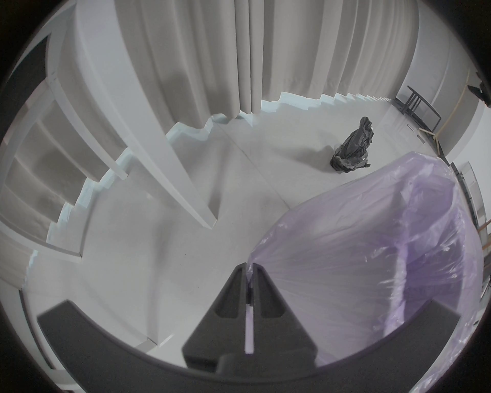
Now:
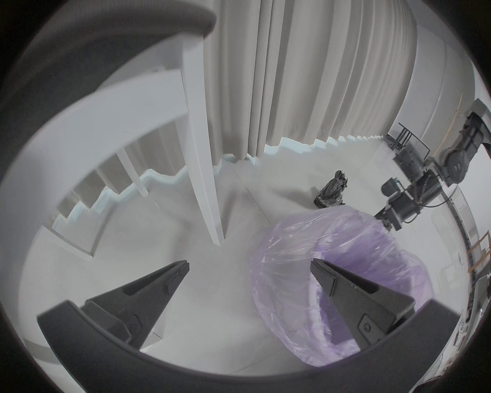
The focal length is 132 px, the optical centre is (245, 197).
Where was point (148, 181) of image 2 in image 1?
[128, 161]
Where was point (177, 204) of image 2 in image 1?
[159, 183]
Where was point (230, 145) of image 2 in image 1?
[218, 102]
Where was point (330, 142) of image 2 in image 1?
[338, 98]
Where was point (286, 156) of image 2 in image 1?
[289, 112]
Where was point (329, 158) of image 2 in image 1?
[339, 115]
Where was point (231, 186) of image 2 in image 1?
[223, 152]
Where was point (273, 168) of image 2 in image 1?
[275, 126]
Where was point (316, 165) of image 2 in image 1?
[327, 121]
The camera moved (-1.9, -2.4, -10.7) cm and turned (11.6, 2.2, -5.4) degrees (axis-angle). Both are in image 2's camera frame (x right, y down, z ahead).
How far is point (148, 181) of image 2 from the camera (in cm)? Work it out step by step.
In image 1: (128, 161)
Lens distortion: too large to triangulate
Estimated depth ≈ 51.2 cm
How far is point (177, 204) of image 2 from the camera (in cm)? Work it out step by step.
In image 1: (159, 183)
Lens distortion: too large to triangulate
Estimated depth ≈ 45.2 cm
